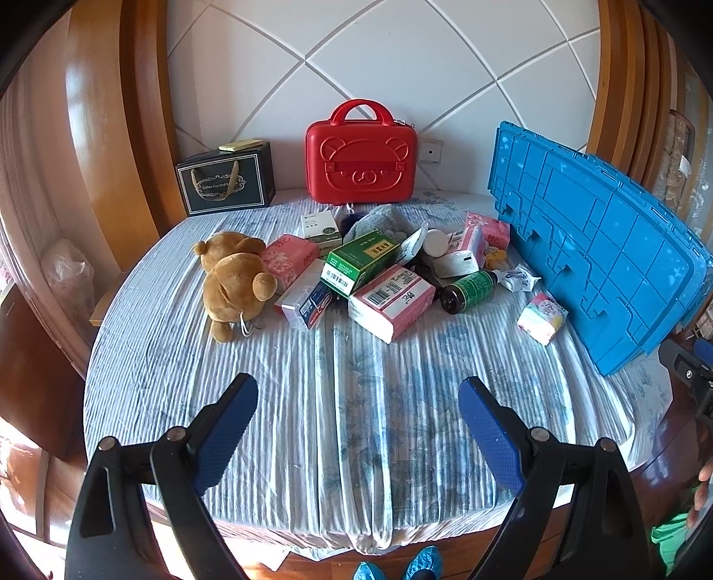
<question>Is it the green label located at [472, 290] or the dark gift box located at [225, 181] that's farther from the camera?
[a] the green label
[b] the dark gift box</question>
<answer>[b] the dark gift box</answer>
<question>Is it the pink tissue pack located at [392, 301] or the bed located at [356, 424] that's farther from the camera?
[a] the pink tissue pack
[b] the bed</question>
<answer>[a] the pink tissue pack</answer>
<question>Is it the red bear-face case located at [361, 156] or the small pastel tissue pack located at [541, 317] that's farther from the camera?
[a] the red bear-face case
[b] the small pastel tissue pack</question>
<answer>[a] the red bear-face case</answer>
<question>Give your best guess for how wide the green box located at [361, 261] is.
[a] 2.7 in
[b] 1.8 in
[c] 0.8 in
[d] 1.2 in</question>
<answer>[a] 2.7 in</answer>
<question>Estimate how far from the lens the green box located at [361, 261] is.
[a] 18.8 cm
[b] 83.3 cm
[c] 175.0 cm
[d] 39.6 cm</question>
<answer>[d] 39.6 cm</answer>
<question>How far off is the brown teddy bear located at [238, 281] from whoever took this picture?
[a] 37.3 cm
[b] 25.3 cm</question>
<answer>[a] 37.3 cm</answer>
